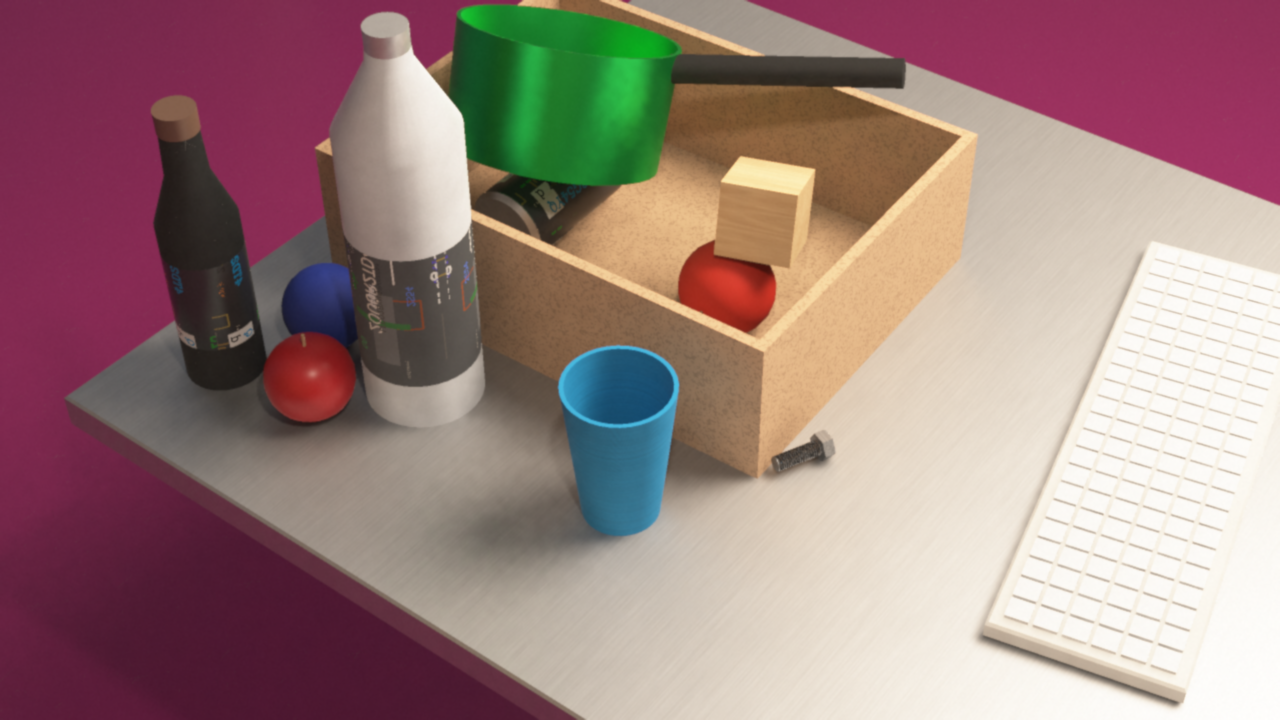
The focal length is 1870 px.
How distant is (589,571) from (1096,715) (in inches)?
13.35

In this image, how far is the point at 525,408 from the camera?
1369 millimetres

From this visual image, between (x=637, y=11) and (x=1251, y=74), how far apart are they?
60.60 inches

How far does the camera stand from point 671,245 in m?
1.50

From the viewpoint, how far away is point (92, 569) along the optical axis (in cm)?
207.0

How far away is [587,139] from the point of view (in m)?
1.34

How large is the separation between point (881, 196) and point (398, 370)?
427 millimetres

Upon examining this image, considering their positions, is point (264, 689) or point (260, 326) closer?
point (260, 326)

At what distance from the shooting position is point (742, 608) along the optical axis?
122.8 cm

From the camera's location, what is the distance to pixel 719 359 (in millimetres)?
1266

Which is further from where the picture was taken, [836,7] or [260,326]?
[836,7]

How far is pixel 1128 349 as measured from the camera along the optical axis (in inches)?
54.69

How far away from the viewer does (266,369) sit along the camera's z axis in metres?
1.33

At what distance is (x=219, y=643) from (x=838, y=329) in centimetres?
94.1

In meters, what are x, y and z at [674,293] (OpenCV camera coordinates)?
(0.027, -0.052, 1.460)

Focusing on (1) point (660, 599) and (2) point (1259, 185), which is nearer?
(1) point (660, 599)

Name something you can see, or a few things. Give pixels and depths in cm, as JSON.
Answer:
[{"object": "ball", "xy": [321, 303], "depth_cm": 137.0}, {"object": "keyboard", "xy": [1151, 477], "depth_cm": 129.4}]

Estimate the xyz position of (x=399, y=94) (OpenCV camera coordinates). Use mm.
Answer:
(-153, -169, 1189)
